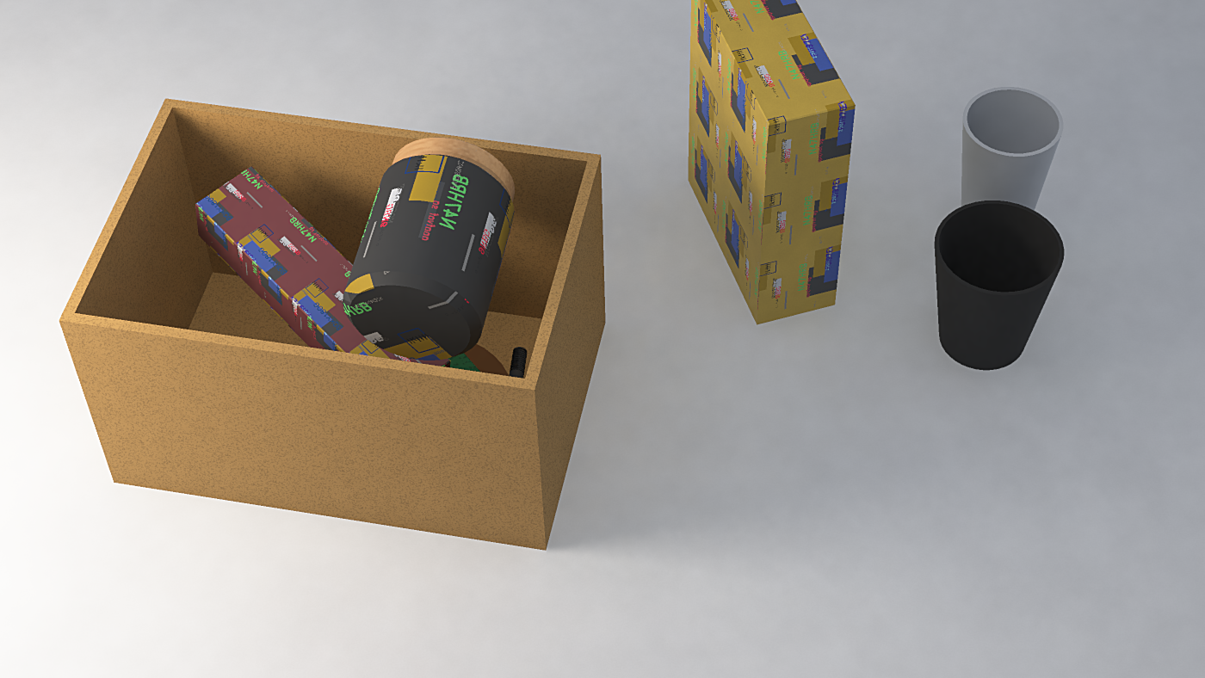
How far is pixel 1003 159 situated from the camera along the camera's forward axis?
4.760 feet

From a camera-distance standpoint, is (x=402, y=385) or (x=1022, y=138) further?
(x=1022, y=138)

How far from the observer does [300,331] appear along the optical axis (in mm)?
1366

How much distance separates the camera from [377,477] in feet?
4.410

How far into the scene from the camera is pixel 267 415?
1315mm

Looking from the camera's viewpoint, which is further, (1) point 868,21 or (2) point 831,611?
(1) point 868,21

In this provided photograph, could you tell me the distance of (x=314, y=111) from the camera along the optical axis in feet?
5.381

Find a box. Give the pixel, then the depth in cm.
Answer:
(769, 151), 135.6 cm

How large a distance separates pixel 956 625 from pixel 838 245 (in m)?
0.283

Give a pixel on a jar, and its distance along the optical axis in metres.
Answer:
(431, 250), 1.271 metres

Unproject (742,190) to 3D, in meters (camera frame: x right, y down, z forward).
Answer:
(0.097, -0.102, 1.438)

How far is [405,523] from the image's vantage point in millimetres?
1379

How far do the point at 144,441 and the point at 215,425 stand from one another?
62 mm

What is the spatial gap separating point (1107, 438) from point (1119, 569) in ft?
0.350

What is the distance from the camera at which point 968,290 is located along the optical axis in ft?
4.550

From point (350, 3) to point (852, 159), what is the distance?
441mm

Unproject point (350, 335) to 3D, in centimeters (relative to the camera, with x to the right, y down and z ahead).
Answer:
(-16.1, -0.2, 133.5)

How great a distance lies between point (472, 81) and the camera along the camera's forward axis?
1659 mm
